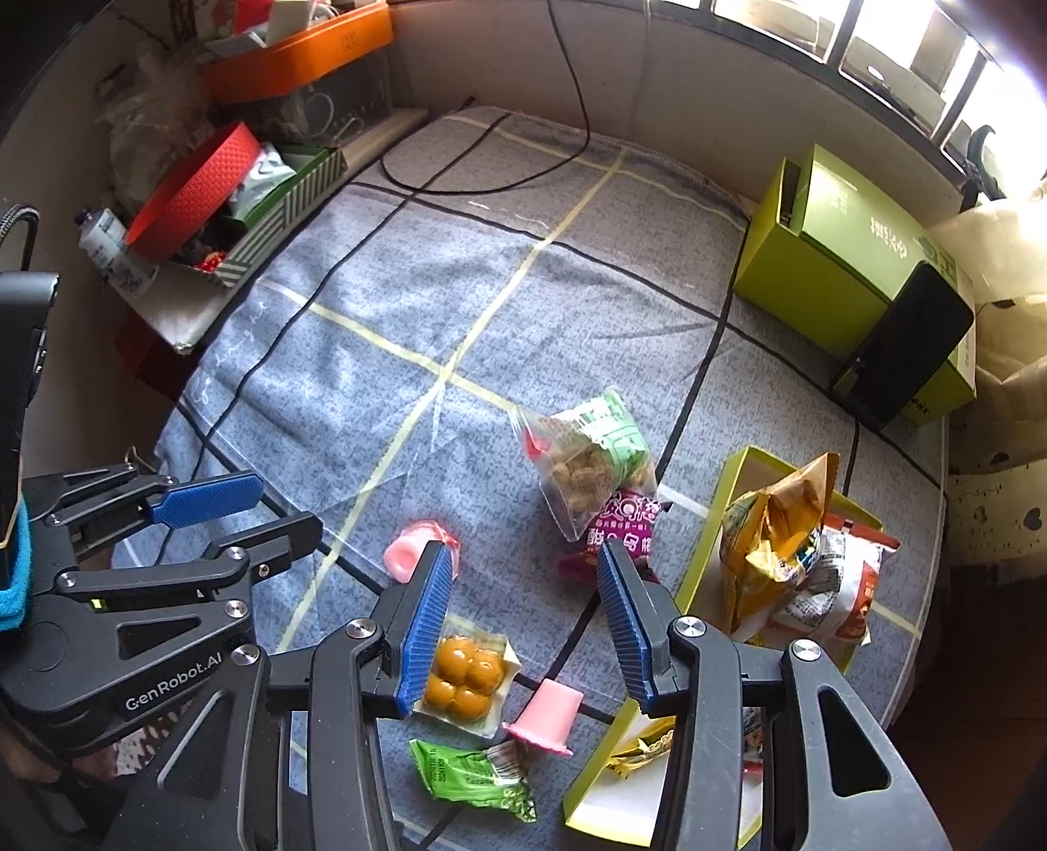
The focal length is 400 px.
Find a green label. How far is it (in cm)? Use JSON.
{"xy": [620, 434], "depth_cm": 21.6}
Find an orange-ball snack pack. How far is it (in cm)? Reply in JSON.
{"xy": [464, 674], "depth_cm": 21.4}
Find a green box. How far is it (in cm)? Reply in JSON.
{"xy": [817, 261], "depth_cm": 23.1}
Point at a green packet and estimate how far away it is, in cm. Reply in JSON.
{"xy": [472, 770], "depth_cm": 18.6}
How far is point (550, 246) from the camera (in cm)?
32.2
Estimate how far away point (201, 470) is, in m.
0.265
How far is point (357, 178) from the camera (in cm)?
37.0
